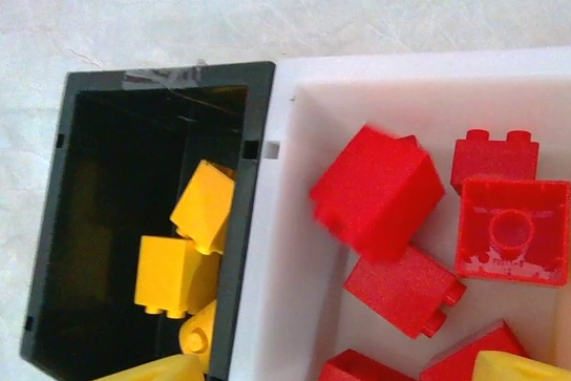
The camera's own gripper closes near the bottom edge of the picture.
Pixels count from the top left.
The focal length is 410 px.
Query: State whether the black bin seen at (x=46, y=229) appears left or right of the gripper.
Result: left
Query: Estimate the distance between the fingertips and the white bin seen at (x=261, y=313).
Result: approximately 0.061 m
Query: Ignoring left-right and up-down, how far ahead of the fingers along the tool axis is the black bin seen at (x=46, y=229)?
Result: approximately 0.106 m
